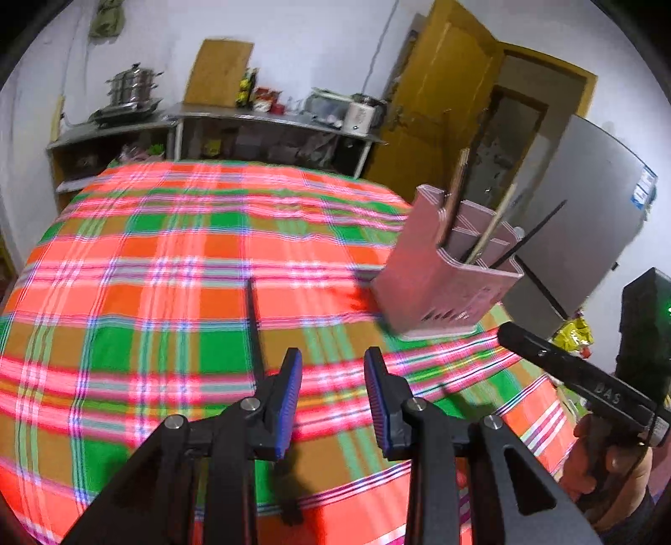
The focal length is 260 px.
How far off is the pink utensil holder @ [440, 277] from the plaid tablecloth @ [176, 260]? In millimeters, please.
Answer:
~273 mm
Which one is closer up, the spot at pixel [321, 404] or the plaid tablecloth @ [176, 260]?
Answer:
the spot at pixel [321, 404]
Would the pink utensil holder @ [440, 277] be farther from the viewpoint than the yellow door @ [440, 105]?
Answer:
no
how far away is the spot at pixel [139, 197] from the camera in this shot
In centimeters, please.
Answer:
~30.8 cm
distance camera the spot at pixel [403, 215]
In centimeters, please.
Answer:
~51.4 cm
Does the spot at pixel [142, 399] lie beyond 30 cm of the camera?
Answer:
no
